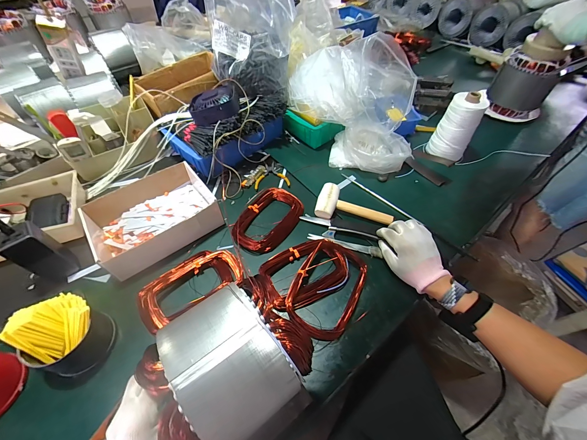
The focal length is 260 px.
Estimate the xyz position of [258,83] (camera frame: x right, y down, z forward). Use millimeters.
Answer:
(-95, -373, 710)

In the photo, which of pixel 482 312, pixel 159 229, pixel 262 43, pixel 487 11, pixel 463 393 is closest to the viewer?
pixel 482 312

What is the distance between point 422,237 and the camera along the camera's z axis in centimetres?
51.0

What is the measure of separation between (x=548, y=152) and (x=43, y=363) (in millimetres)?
1328

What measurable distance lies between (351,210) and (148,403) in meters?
0.493

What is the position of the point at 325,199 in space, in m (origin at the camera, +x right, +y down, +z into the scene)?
(0.073, -0.048, 0.602)

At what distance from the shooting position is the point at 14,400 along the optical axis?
410 mm

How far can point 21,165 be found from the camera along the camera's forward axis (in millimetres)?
696

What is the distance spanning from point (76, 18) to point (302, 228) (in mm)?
1377

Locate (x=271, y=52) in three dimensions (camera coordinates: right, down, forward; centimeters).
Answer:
(-5.8, -44.6, 69.3)

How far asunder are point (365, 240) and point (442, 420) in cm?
40.3

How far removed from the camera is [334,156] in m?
0.746

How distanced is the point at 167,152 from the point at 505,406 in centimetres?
157.1

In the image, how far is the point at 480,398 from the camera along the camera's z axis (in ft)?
3.420

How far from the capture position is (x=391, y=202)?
2.189 feet

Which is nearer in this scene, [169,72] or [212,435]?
[212,435]

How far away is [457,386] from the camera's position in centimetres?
110.1

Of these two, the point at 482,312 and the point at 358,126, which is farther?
the point at 358,126

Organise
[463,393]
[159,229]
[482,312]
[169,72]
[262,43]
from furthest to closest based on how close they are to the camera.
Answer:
[463,393], [169,72], [262,43], [159,229], [482,312]

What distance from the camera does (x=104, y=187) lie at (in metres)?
0.685

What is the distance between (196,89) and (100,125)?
0.887 ft

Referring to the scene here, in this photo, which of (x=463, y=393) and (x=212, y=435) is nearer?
(x=212, y=435)

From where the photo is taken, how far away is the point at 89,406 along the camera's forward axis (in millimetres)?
410
